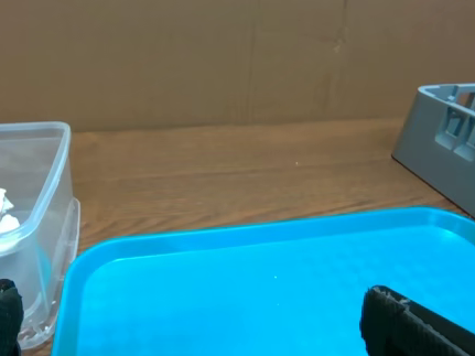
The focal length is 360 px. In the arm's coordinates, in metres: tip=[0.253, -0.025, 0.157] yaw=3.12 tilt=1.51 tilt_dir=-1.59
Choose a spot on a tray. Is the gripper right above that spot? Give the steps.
Tray: pixel (231, 298)
Spot straight below the gripper: below the picture
Gap right in the picture ≈ 0.036 m
Gap up in the picture ≈ 0.144 m
Picture right, in the arm's axes = (cos(yaw), sin(yaw)) = (cos(3.12), sin(3.12)) = (-1.000, 0.022)
Picture up, in the arm's axes = (-sin(yaw), cos(yaw)) = (-0.022, -1.000)
Move = gap right × picture right + gap up × picture up = 0.036 × (-1.000, 0.022) + 0.144 × (-0.022, -1.000) = (-0.039, -0.143) m
Goal = tip + move = (0.253, -0.025) + (-0.039, -0.143) = (0.214, -0.168) m
Distance to move = √((-0.039)² + (-0.143)²) = 0.148 m
Lined up (within 0.02 m)? 0.148 ≥ 0.02, so no
